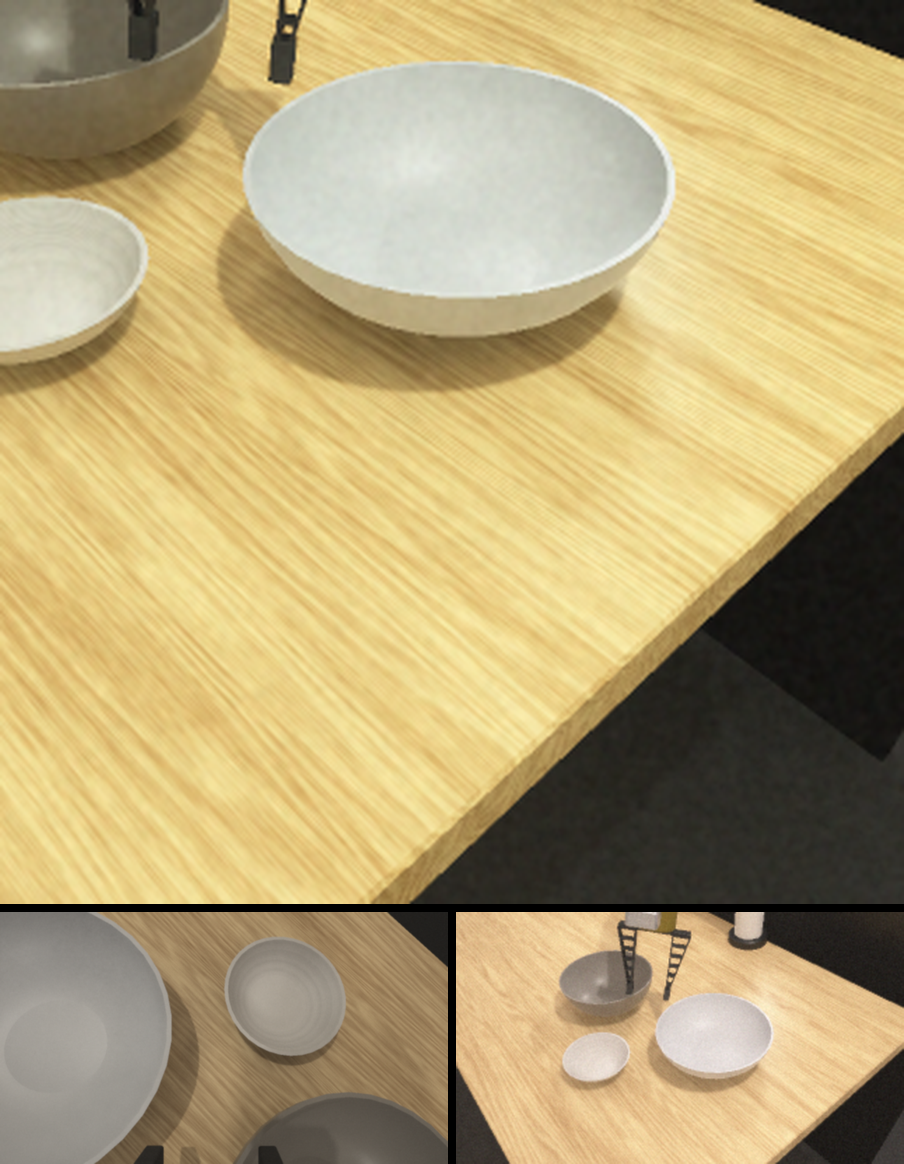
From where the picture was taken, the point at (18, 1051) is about 18.5 cm away.
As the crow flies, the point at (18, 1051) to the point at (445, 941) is 197.0 cm.
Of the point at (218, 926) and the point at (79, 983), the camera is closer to the point at (79, 983).
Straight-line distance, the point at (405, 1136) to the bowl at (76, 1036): 25.9 cm.
